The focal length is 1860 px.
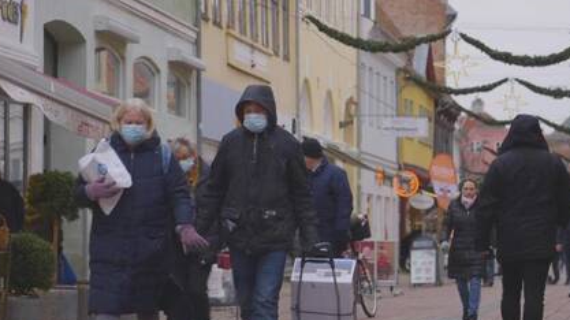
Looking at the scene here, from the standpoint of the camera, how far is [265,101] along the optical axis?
12.2 meters

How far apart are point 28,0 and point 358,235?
5.06 meters

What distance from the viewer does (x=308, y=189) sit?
12303 millimetres

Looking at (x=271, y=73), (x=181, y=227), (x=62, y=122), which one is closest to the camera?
(x=181, y=227)

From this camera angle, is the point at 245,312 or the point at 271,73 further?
the point at 271,73

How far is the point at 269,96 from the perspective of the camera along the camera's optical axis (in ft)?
40.1

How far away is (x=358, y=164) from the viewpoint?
44.2 metres

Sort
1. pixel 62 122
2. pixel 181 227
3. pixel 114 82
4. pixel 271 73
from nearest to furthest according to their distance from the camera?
1. pixel 181 227
2. pixel 62 122
3. pixel 114 82
4. pixel 271 73

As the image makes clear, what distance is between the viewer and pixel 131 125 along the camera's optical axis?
12.0 m

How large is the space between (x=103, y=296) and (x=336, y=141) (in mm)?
40134

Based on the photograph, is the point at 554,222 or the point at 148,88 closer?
the point at 554,222

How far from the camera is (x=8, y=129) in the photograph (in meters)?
22.6

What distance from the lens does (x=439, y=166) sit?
1691 inches

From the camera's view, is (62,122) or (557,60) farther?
(557,60)

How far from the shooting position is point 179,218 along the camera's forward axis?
39.2 ft

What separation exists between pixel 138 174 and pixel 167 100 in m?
19.8

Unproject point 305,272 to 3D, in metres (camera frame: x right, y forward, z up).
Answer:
(0.14, 12.36, -0.75)

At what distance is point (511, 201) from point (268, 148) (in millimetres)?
2266

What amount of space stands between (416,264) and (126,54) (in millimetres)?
12307

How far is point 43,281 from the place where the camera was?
1601 cm

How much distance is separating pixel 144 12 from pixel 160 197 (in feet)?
57.3

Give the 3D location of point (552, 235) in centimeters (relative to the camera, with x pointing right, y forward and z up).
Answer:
(196, 1352, -55)

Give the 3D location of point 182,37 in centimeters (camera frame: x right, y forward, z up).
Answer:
(-178, 3243, 213)
